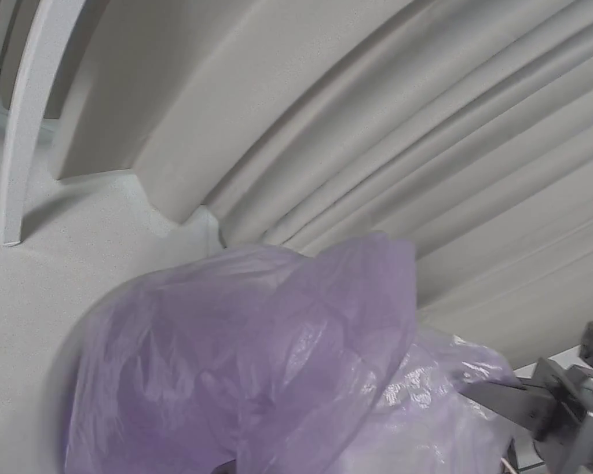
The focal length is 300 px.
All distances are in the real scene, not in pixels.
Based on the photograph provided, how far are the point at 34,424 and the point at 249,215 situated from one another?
1.496 feet

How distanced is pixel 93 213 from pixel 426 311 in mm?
1021

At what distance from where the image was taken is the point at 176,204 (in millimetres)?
494

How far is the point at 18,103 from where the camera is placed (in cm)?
18.4

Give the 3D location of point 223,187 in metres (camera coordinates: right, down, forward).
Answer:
(-0.138, -0.098, 0.579)

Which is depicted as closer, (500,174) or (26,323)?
(26,323)

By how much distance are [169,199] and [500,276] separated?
3.140ft

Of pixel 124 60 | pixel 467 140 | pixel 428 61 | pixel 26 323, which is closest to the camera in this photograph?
pixel 26 323

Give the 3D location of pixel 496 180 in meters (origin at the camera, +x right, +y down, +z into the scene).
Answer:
(0.435, -0.138, 0.620)

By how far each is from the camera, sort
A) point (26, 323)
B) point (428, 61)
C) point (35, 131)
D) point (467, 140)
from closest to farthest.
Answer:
point (35, 131) < point (26, 323) < point (428, 61) < point (467, 140)

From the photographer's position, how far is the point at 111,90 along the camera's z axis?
333 mm

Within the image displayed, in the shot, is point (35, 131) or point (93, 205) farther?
point (93, 205)

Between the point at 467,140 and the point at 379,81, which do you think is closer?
the point at 379,81

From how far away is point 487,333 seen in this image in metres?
1.296

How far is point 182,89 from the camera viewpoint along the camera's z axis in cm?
42.4

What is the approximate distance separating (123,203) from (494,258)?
0.922 m

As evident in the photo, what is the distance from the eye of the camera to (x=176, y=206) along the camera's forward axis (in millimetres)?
496

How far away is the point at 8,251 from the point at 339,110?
50.6 centimetres

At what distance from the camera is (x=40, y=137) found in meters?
0.412

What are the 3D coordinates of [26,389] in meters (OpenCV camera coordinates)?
(-0.293, 0.153, 0.214)

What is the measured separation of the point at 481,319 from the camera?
114.0 cm

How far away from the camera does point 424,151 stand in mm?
467

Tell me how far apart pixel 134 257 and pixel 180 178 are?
14.9 cm
